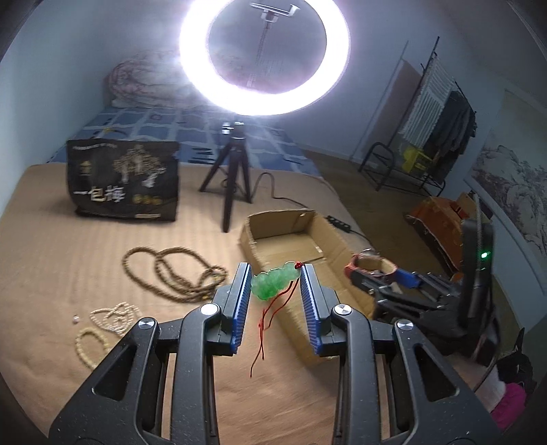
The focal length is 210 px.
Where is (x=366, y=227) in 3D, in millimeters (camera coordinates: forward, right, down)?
(1250, 590, 74)

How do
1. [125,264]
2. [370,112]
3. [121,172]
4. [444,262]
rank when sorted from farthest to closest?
[370,112]
[444,262]
[121,172]
[125,264]

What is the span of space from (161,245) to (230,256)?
0.13 meters

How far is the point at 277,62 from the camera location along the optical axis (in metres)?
0.27

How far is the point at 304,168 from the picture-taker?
767 millimetres

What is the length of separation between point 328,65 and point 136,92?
975 mm

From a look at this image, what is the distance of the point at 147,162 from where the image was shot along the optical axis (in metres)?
0.30

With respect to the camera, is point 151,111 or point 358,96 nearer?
point 151,111

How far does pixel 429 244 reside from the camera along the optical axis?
4.403 feet

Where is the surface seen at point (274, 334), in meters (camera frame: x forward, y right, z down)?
(0.277, 0.000, 0.174)

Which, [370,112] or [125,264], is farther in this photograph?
[370,112]

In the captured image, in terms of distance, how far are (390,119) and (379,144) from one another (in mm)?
529

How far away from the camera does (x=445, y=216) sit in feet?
3.96

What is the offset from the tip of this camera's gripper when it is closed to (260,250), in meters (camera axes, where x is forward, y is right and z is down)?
(0.254, -0.025, 0.029)

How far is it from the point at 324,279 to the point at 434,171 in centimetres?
254.5

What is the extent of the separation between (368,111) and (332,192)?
1661 millimetres

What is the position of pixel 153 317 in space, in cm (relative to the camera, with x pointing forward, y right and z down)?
(23.4, -16.7, 14.0)

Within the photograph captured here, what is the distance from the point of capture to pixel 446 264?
1195 mm

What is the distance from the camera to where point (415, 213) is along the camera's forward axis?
4.818ft

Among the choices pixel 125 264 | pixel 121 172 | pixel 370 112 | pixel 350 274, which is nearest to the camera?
pixel 350 274

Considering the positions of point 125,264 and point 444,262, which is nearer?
point 125,264

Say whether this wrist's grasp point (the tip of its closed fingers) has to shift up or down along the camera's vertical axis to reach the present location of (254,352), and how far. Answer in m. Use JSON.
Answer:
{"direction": "down", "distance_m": 0.153}

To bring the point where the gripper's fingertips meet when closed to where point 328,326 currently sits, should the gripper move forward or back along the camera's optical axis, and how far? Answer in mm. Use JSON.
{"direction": "back", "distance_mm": 56}

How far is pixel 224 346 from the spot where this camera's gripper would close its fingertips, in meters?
0.07

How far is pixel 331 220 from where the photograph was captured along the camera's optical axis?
531 millimetres

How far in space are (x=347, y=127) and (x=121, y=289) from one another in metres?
2.15

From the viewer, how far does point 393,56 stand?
1.37 metres
